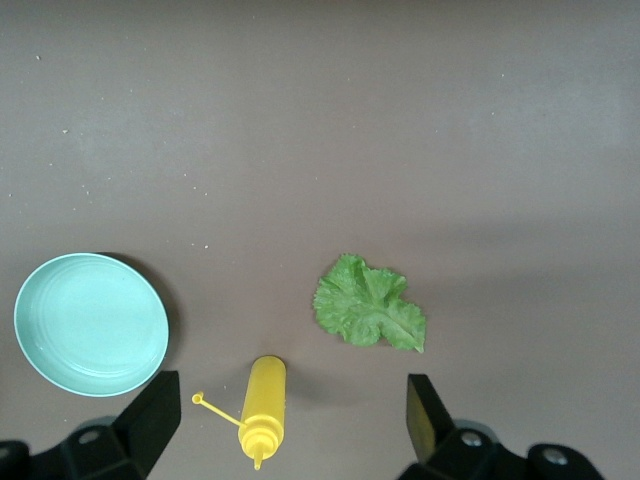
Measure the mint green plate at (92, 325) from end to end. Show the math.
True span ≈ 20.0 cm
Edge pixels: (21, 290), (162, 360)
Span in pixels = √((162 − 21)² + (360 − 290)²) = 157 px
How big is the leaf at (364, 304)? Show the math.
True span ≈ 15.9 cm
Edge pixels: (319, 284), (425, 331)
Span in pixels = √((425 − 319)² + (331 − 284)²) = 116 px
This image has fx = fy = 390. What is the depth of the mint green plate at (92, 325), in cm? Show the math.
Distance from the camera = focal length × true span ÷ span in pixels = 390 × 20.0 ÷ 157 = 49.7 cm
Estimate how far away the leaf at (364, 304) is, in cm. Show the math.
Distance from the camera = focal length × true span ÷ span in pixels = 390 × 15.9 ÷ 116 = 53.5 cm
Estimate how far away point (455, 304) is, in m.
0.53
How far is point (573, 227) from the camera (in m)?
0.51
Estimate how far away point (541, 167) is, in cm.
49.4
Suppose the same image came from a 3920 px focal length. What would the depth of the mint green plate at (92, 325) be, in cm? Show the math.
Distance from the camera = focal length × true span ÷ span in pixels = 3920 × 20.0 ÷ 157 = 499.4 cm
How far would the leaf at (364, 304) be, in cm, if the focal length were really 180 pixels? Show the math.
Distance from the camera = focal length × true span ÷ span in pixels = 180 × 15.9 ÷ 116 = 24.7 cm
